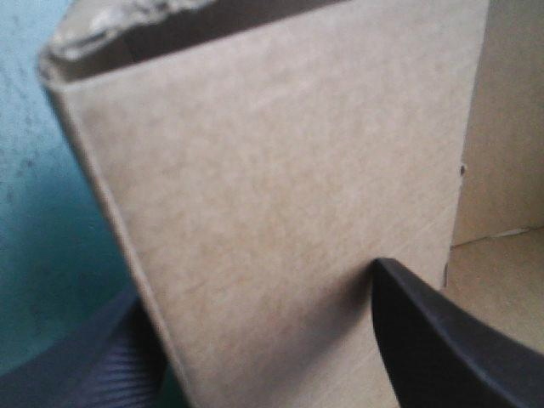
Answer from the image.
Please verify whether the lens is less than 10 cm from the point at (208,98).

yep

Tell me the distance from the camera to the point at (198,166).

7.0 cm

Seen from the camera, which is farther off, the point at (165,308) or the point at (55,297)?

the point at (55,297)

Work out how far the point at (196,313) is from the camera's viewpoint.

8.2 cm

